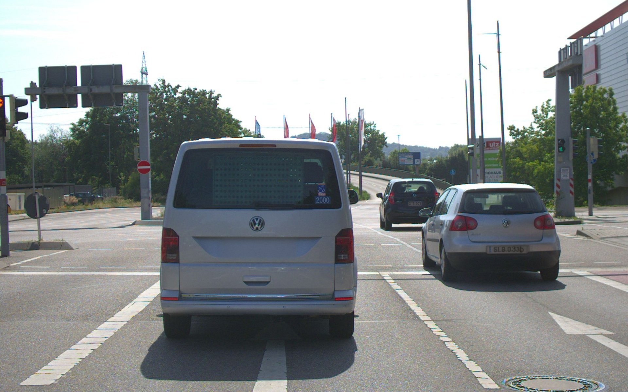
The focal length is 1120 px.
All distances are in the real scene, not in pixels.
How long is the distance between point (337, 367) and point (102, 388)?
1.99 meters

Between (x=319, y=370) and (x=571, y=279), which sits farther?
(x=571, y=279)

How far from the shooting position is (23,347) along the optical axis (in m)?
10.4

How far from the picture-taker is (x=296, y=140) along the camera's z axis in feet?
33.1

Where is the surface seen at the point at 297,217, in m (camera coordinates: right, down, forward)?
(-0.13, 0.22, 9.82)

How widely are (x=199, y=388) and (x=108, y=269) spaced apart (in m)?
10.9

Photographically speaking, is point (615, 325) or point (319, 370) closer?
point (319, 370)

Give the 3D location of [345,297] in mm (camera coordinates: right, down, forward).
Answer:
(295, 916, 9816)

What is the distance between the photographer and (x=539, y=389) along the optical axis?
8.33 metres

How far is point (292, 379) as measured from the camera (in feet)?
28.5

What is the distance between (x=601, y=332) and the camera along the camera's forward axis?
11419 millimetres

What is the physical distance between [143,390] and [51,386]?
74 centimetres

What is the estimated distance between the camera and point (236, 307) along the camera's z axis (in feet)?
32.1

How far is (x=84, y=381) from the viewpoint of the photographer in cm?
860

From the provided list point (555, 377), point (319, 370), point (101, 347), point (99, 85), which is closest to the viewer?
point (555, 377)

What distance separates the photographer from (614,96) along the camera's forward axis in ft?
227

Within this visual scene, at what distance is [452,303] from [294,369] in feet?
16.9

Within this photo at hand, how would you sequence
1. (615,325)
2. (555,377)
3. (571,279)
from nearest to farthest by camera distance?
(555,377) < (615,325) < (571,279)

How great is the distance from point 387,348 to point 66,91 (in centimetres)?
3975

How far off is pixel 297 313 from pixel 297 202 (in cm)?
98

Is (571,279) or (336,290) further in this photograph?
(571,279)

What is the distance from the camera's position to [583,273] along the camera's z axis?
58.9 feet

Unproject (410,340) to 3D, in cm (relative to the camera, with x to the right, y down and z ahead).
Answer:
(95, 143, 1081)
